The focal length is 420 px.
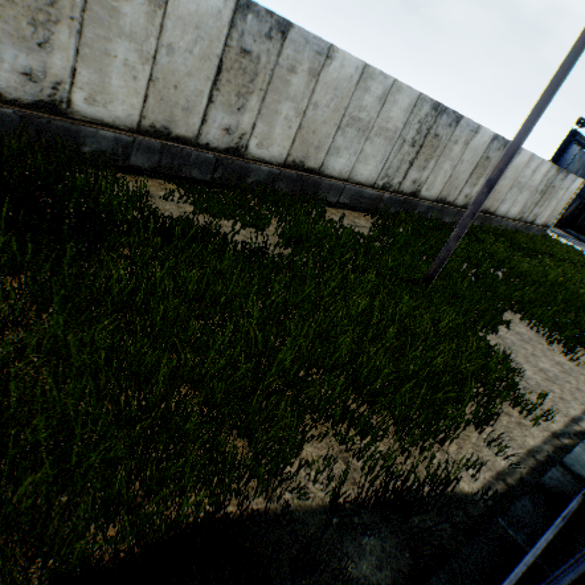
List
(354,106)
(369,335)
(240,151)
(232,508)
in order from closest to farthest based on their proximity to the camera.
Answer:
1. (232,508)
2. (369,335)
3. (240,151)
4. (354,106)

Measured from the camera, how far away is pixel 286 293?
641 centimetres

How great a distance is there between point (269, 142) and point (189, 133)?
2.00 m

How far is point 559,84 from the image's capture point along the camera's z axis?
7.05 meters

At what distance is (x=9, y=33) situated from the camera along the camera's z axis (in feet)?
20.2

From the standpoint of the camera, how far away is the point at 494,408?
5.93 metres

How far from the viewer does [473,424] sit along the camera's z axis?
593 centimetres

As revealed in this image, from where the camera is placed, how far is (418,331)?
724 cm

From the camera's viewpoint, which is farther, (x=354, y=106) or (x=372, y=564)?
(x=354, y=106)

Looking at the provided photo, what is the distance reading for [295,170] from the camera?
35.4 feet

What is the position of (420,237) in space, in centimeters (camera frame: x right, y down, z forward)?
(383, -168, 1257)

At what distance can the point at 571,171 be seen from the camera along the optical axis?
2886cm

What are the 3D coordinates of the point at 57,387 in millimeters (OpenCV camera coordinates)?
(-1714, 681, 3149)

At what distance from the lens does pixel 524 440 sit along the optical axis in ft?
20.4

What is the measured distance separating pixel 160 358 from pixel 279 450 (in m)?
1.43

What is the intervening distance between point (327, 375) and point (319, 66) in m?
7.44

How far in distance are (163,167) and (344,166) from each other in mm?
5168

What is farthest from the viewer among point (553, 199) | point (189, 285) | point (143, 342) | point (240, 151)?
point (553, 199)

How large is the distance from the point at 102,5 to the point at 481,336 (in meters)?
8.71

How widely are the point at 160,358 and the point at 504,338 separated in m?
7.81

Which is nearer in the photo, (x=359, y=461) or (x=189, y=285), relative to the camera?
(x=359, y=461)

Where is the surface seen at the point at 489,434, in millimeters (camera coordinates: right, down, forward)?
(2560, 1835, 5571)

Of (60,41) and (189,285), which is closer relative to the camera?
(189,285)
